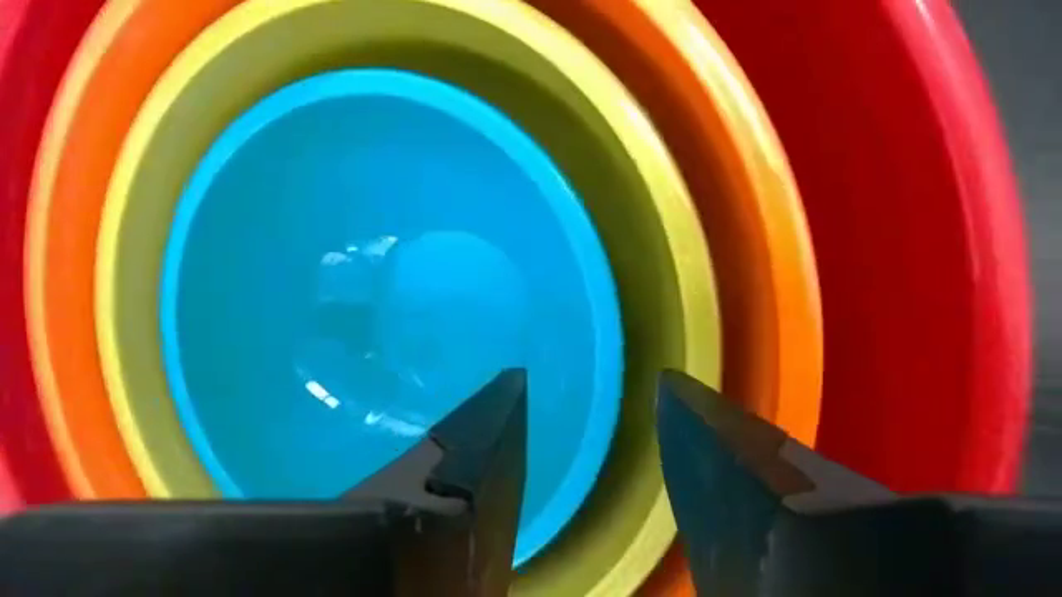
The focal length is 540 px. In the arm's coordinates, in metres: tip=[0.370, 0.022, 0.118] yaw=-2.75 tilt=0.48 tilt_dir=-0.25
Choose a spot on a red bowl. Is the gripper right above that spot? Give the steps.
Red bowl: pixel (860, 67)
Where the gripper would land: (613, 370)
Error right in the picture: about 0.050 m
Error up in the picture: about 0.066 m
Picture right, in the arm's axes = (cos(yaw), sin(yaw)) = (cos(-2.75), sin(-2.75)) = (-0.924, -0.382)
Picture up, in the arm's axes = (-sin(yaw), cos(yaw)) = (0.382, -0.924)
Move = error right * picture right + error up * picture up = 0.050 * (-0.924, -0.382) + 0.066 * (0.382, -0.924) = (-0.021, -0.080) m
New position = tip + move = (0.370, 0.022) + (-0.021, -0.080) = (0.349, -0.058) m
Distance to move = sqrt((-0.021)^2 + (-0.080)^2) = 0.083 m
Lined up (within 0.02 m)? 0.083 >= 0.02, so no
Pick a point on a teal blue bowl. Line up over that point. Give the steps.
Teal blue bowl: pixel (389, 271)
Where the gripper would land: (613, 370)
Error right in the picture: about -0.084 m
Error up in the picture: about 0.023 m
Picture right, in the arm's axes = (cos(yaw), sin(yaw)) = (cos(-2.75), sin(-2.75)) = (-0.924, -0.382)
Picture up, in the arm's axes = (-sin(yaw), cos(yaw)) = (0.382, -0.924)
Move = error right * picture right + error up * picture up = -0.084 * (-0.924, -0.382) + 0.023 * (0.382, -0.924) = (0.086, 0.011) m
New position = tip + move = (0.370, 0.022) + (0.086, 0.011) = (0.456, 0.033) m
Distance to move = sqrt(0.086^2 + 0.011^2) = 0.087 m
Lined up before moving (within 0.02 m)? 0.087 >= 0.02, so no
